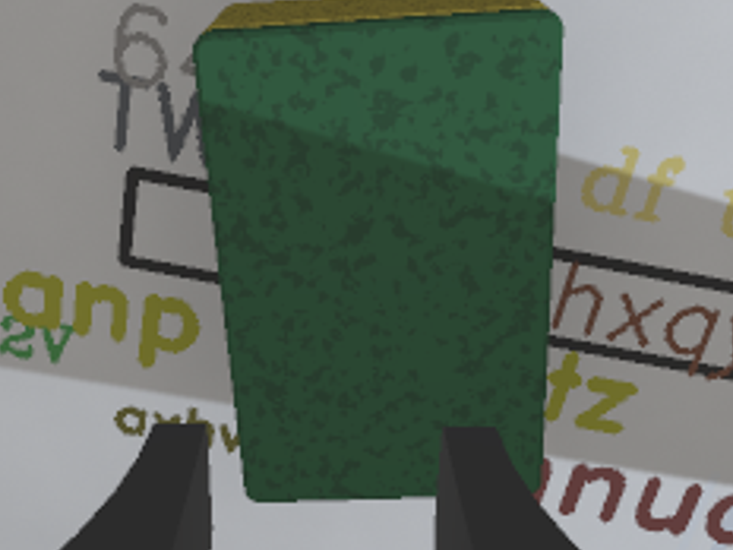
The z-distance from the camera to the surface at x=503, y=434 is 18.9cm.
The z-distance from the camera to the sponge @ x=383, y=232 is 17.4cm.
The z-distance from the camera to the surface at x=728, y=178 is 21.3cm.
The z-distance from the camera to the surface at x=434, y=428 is 18.9cm.
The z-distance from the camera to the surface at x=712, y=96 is 20.7cm.
